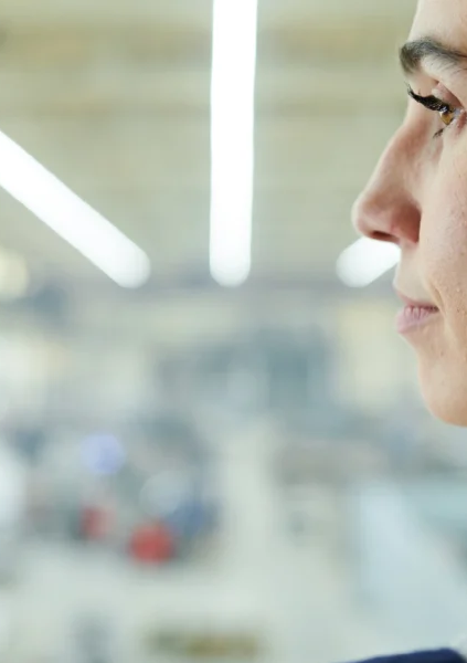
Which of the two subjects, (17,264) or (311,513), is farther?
(17,264)

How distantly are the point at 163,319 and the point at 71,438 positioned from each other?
11222 mm

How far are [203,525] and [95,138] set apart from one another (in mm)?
4474

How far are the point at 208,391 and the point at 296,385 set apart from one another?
369cm

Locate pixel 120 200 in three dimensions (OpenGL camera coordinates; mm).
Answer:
(-1598, 1853, -14716)

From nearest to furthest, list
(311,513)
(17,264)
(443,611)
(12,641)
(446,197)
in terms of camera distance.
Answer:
(446,197)
(443,611)
(12,641)
(311,513)
(17,264)

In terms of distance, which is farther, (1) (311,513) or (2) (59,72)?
(1) (311,513)

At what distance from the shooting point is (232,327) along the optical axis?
86.1ft

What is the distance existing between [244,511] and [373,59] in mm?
7580

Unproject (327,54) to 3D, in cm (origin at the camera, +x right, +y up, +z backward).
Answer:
(74, 219, -835)

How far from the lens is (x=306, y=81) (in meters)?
8.77

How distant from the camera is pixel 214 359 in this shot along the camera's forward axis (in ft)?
86.6

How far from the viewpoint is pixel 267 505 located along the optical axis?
14688 mm

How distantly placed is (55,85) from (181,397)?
1836cm

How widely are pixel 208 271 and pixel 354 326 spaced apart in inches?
155

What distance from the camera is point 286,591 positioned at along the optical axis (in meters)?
9.66

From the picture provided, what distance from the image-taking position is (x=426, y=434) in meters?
15.9

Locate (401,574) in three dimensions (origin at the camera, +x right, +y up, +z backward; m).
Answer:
(1.26, -1.82, -7.84)

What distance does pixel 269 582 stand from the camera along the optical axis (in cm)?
1014

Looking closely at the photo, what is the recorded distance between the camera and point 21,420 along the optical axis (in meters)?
17.2

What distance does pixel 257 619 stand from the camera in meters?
8.84

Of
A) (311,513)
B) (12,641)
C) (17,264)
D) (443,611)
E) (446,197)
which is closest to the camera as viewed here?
(446,197)
